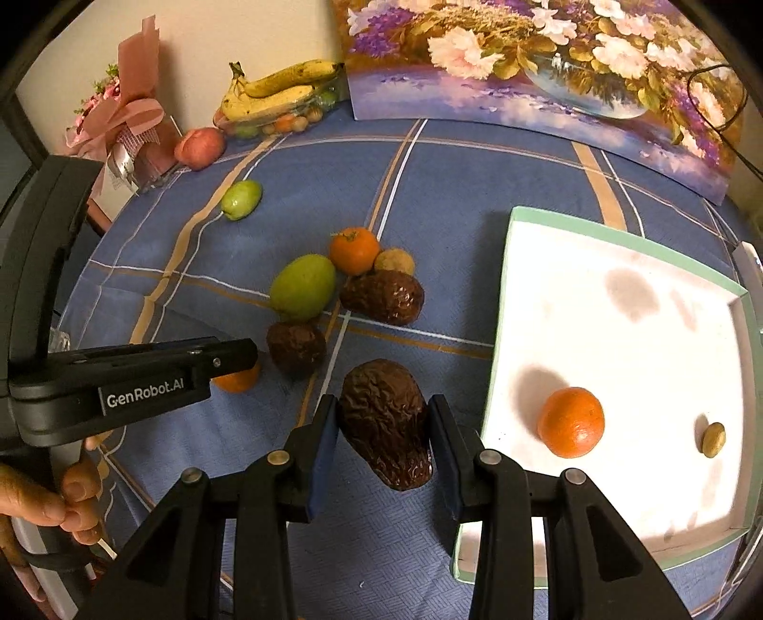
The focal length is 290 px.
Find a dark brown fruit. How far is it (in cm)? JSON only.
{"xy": [382, 409], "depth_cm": 10.4}
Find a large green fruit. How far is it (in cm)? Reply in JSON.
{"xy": [303, 289], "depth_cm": 17.9}
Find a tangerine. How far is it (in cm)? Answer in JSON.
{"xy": [571, 422], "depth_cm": 11.4}
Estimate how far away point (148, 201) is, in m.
0.384
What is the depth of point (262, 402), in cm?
18.1
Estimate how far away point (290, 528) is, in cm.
14.2
